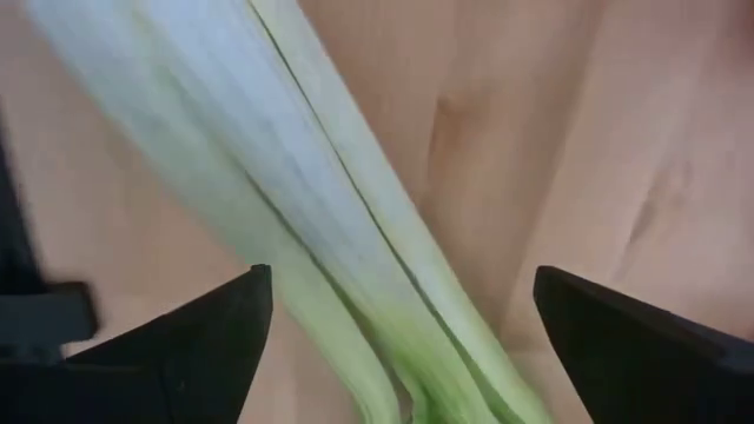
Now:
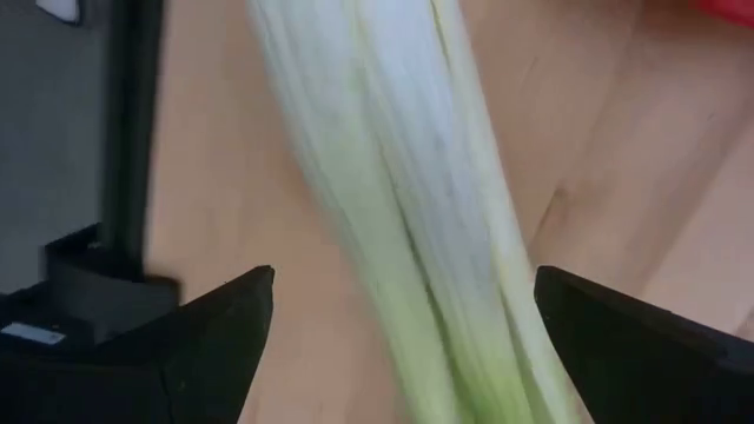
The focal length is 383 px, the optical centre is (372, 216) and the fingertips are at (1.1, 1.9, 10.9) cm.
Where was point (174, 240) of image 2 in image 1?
[67, 243]
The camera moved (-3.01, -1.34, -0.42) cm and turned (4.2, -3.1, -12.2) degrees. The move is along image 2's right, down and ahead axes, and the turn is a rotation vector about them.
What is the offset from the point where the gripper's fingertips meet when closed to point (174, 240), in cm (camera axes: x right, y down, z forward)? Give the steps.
In image 1: (67, 243)
Lens distortion: small
Corrected for the turn = (67, 243) rotated by (-4.2, 3.1, 12.2) degrees = (97, 209)
Disparity in x = 97 - 174 = -77 px
Pixels from centre = 97 - 372 = -275 px
Depth = (focal length · move right - pixels from centre · move ahead) / disparity = (383 · (-3.01) - (-275) · (-0.42)) / (-77) = (-1152.83 - 115.5) / (-77) = -1268.33 / (-77) = 16.5 cm
Right of the camera = (x - centre x) · depth / focal length = (174 - 372) · 16.5 / 383 = -8.5 cm
Down from the camera = (y - centre y) · depth / focal length = (240 - 216) · 16.5 / 383 = 1.0 cm
Offset = (right, down, depth) - fingertips = (-8.5, 1.0, 16.5) - (1.1, 1.9, 10.9) = (-9.6, -0.9, 5.6) cm
If I closed now, would that point be between the fingertips? no
